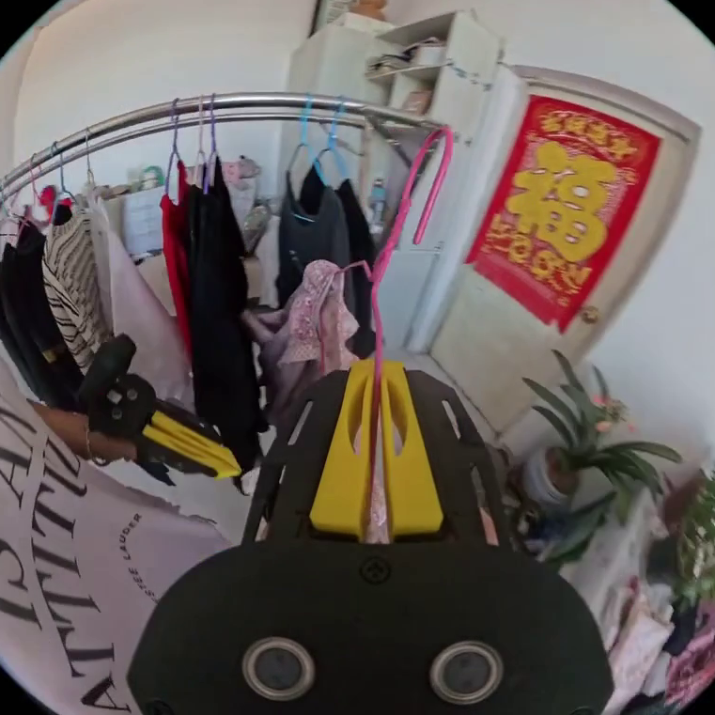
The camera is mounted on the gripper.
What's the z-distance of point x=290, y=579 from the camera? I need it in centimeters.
4.1
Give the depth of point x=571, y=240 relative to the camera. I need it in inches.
27.4
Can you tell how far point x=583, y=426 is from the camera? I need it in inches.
24.5
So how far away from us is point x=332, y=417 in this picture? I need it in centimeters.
8.6
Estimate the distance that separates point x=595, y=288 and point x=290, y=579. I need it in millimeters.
1063
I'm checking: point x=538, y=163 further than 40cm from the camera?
yes
